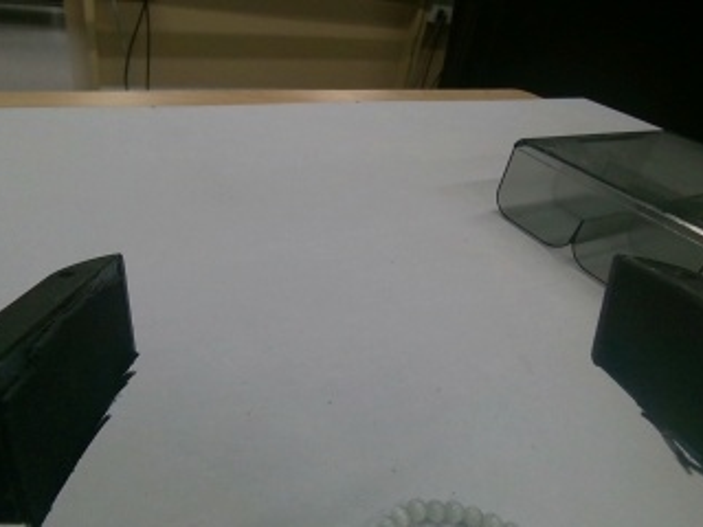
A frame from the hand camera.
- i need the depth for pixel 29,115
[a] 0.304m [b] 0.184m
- [a] 0.304m
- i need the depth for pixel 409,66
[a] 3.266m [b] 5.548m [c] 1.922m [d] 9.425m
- [c] 1.922m
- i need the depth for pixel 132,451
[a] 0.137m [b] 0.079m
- [a] 0.137m
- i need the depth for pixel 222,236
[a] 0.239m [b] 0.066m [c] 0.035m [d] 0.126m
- [a] 0.239m
